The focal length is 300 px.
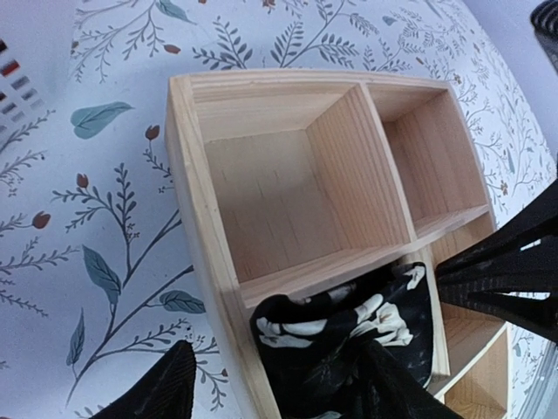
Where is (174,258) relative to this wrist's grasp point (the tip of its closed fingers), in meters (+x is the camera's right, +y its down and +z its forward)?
(-0.047, -0.027, 0.036)

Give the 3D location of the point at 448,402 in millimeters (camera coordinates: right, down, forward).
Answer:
(137, 157, 173)

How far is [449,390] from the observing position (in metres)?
0.17

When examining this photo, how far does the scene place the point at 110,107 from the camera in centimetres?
12.9

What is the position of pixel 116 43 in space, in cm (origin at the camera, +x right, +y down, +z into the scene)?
(-9.1, -9.2, 13.5)

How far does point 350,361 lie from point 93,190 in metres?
0.13

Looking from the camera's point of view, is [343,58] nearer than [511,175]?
Yes

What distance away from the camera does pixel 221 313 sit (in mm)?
81

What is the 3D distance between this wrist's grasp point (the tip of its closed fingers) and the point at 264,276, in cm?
4.9

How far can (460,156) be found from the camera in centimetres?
15.2

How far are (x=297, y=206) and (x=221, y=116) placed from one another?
0.06m

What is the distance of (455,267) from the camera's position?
0.12 meters

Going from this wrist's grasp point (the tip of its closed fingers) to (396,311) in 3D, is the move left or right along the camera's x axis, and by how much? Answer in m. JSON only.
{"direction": "right", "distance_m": 0.040}

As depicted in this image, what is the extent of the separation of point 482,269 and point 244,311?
98 mm

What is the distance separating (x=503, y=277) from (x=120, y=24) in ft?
0.76

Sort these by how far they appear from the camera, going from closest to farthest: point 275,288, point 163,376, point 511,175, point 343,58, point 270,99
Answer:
point 163,376
point 275,288
point 270,99
point 343,58
point 511,175

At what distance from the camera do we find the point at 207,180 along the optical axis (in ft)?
0.28

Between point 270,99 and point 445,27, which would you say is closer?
point 270,99

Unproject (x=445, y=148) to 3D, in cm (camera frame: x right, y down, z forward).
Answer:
(10.4, -3.5, 16.1)

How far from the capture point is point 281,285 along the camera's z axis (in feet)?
0.33

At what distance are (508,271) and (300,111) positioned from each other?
0.382ft

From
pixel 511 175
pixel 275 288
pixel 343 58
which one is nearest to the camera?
pixel 275 288

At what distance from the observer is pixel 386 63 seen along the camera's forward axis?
0.21m

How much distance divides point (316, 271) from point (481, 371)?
0.540 feet

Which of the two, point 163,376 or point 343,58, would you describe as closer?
point 163,376

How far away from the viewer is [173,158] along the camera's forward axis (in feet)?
0.39

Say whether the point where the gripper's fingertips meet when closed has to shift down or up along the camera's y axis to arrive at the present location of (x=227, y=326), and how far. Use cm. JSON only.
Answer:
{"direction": "up", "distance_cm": 1.7}
